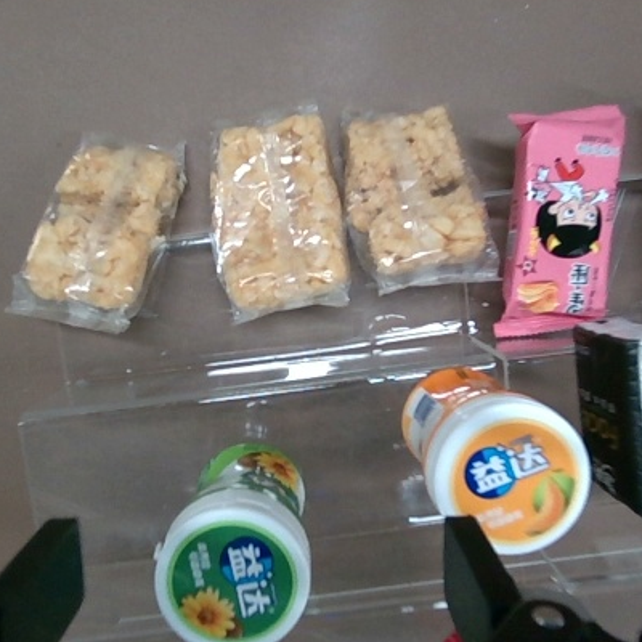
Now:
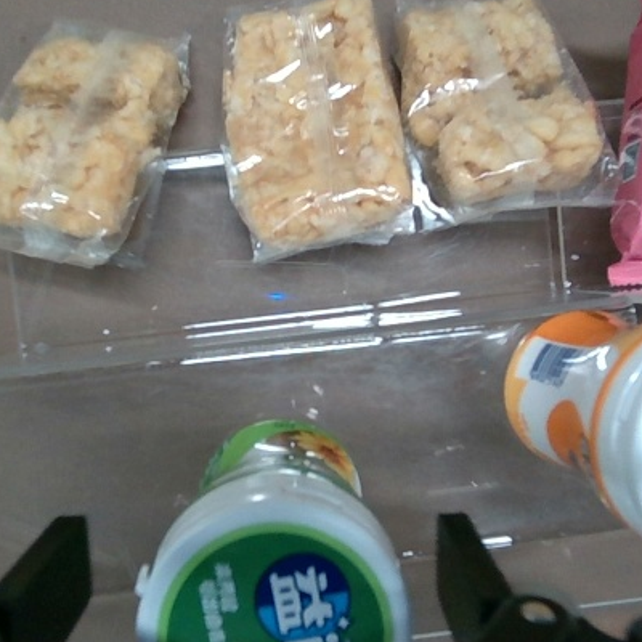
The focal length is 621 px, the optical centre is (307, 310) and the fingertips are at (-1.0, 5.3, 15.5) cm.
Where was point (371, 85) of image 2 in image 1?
[318, 192]
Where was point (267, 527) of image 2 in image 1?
[225, 523]
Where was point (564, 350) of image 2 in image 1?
[431, 401]
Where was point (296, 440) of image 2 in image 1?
[257, 460]
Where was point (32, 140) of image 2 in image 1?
[72, 238]
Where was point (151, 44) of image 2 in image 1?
[156, 154]
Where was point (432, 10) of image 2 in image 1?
[368, 122]
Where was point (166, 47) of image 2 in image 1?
[167, 155]
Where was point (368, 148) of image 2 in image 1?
[315, 240]
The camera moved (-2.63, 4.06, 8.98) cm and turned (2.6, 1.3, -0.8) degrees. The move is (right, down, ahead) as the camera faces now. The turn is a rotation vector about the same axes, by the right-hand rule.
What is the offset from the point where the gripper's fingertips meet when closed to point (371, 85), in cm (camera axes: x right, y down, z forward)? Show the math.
Same point in image 1: (318, 192)
Lens distortion: small
Without the rotation = (318, 192) rotated by (-2.6, -1.3, 0.8) degrees = (305, 221)
Parallax in y = 221 − 85 = 136 px
Pixels from centre = 221 − 310 = -89 px
Depth = (focal length × move down − pixels from centre × move ahead) / parallax = (621 × 4.06 − (-89) × 8.98) / 136 = (2521.26 − (-799.22)) / 136 = 3320.48 / 136 = 24.4 cm
Right of the camera = (x − centre x) × depth / focal length = (371 − 307) × 24.4 / 621 = 2.5 cm
Down from the camera = (y − centre y) × depth / focal length = (85 − 310) × 24.4 / 621 = -8.8 cm
Offset = (right, down, depth) − fingertips = (2.5, -8.8, 24.4) − (-1.0, 5.3, 15.5) = (3.5, -14.1, 8.9) cm
Between the fingers? no
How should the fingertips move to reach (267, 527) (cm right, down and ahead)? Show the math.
Same point in image 1: (225, 523)
Lens distortion: small
Without the rotation = (225, 523) rotated by (-2.6, -1.3, 0.8) degrees = (206, 554)
Parallax in x = 206 − 267 = -61 px
Pixels from centre = 206 − 307 = -101 px
Depth = (focal length × move right − pixels from centre × move ahead) / parallax = (621 × (-2.63) − (-101) × 8.98) / (-61) = (-1633.23 − (-906.98)) / (-61) = -726.25 / (-61) = 11.9 cm
Right of the camera = (x − centre x) × depth / focal length = (267 − 307) × 11.9 / 621 = -0.8 cm
Down from the camera = (y − centre y) × depth / focal length = (527 − 310) × 11.9 / 621 = 4.2 cm
Offset = (right, down, depth) − fingertips = (-0.8, 4.2, 11.9) − (-1.0, 5.3, 15.5) = (0.2, -1.1, -3.6) cm
Between the fingers? maybe
